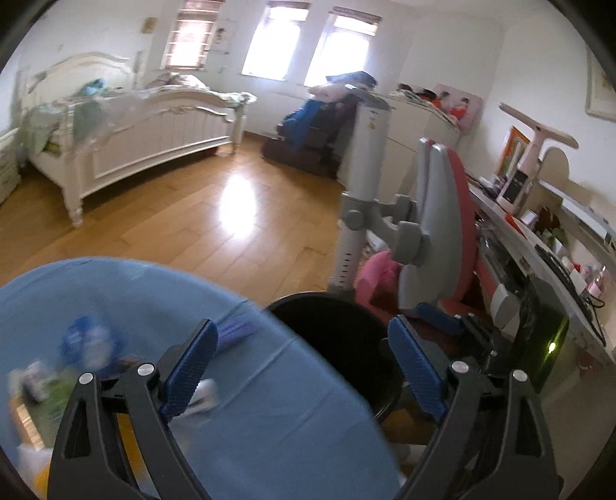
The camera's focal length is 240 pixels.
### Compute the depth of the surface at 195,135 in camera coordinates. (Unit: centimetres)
The camera is 167.5 centimetres from the surface at 195,135.

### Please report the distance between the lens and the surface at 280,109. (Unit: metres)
Looks like 2.849 metres.

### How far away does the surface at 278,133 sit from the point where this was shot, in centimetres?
It's roughly 243.6 centimetres from the lens.

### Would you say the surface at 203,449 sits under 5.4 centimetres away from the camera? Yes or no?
no

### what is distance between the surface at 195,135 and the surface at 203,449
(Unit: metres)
About 2.113 metres, straight-line.

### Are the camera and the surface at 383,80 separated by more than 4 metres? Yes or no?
no

